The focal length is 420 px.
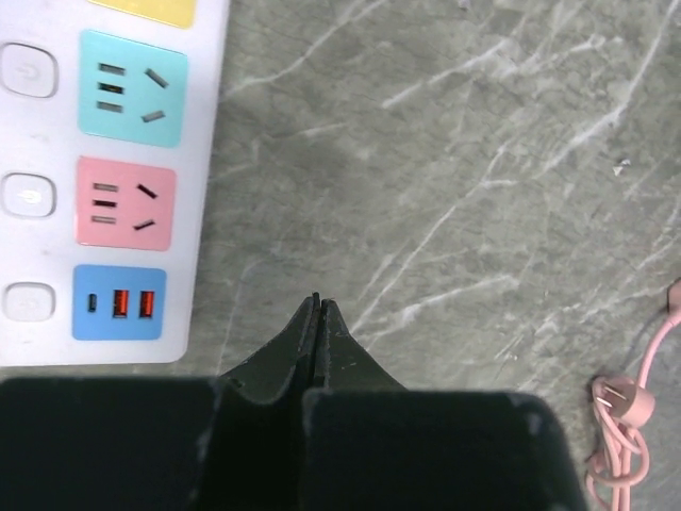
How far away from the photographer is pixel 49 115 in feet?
0.46

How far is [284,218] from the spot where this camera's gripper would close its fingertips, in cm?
8.2

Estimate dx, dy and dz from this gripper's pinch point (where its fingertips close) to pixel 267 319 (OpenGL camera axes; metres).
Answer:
(-0.035, -0.017, -0.087)

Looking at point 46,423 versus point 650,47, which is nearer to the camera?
point 46,423

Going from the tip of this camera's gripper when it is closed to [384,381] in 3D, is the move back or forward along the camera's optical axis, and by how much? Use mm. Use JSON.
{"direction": "back", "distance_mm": 69}

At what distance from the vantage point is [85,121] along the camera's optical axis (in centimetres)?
14.4

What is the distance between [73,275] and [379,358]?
0.18 meters

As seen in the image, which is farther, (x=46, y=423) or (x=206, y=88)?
(x=206, y=88)

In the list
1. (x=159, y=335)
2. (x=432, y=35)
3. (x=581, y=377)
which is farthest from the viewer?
(x=581, y=377)

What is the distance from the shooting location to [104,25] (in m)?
0.14

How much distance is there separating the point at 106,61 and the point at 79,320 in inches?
3.95

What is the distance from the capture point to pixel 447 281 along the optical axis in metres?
0.28

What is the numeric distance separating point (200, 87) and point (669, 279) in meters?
0.42

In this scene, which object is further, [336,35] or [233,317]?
[233,317]

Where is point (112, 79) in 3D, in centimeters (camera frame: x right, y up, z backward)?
(-7.9, 6.2, -14.3)

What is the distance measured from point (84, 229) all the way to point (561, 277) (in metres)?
0.31

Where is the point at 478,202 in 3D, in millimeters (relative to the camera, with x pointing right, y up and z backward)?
(88, 35, -262)

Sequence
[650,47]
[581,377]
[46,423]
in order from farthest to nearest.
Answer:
[581,377]
[650,47]
[46,423]

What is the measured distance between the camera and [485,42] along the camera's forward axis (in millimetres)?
223

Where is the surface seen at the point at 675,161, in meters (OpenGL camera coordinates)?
(0.260, 0.075, -0.318)

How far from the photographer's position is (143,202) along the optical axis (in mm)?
161

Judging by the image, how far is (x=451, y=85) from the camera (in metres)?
0.23

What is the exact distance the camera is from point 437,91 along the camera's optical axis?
0.22 meters

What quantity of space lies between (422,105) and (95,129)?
157mm

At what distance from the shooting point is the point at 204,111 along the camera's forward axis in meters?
0.16

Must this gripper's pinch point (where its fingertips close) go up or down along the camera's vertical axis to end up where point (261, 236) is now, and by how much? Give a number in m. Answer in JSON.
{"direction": "up", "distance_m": 0.029}

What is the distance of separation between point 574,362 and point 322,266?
0.27 metres
